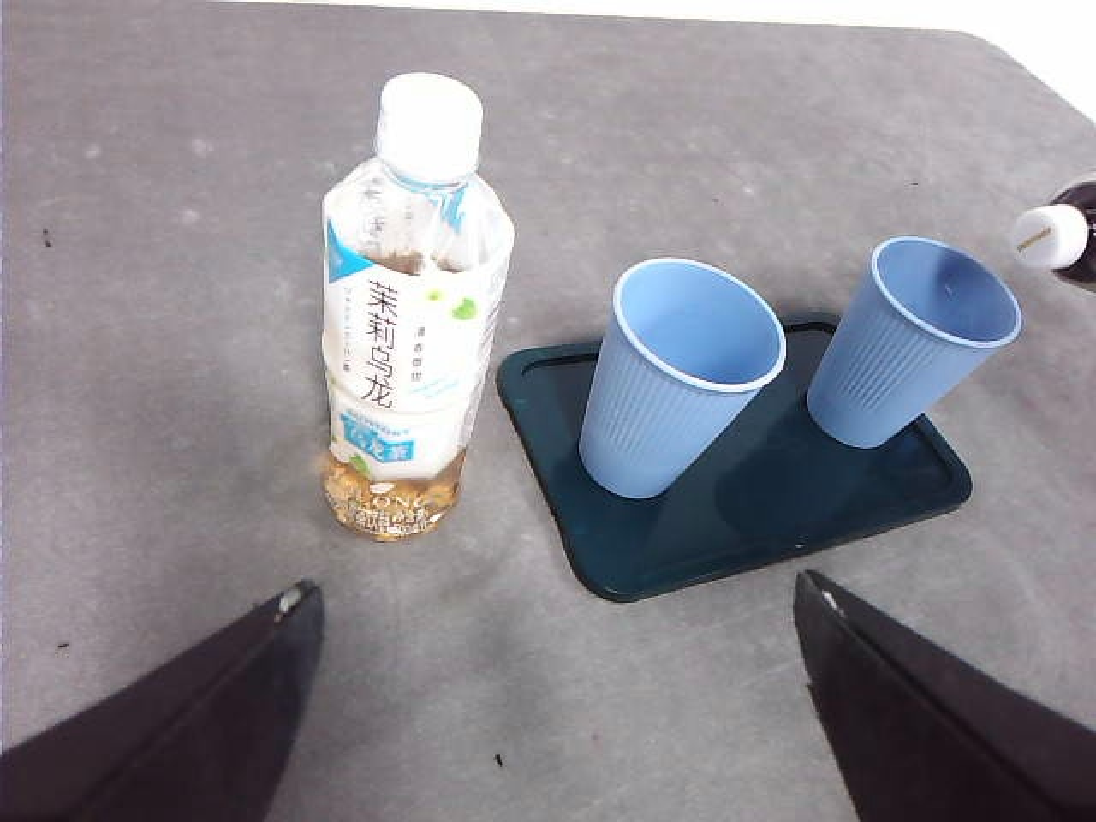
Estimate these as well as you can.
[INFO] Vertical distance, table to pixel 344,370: 4 in
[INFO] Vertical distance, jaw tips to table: 9 in
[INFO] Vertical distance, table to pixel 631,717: 0 in
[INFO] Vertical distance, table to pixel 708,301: 4 in
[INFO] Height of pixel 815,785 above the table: 0 in
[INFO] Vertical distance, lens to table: 13 in
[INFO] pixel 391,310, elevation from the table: 6 in
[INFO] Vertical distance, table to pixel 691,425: 3 in
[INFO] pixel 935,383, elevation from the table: 3 in
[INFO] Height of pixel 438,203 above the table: 7 in
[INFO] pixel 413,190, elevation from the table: 7 in
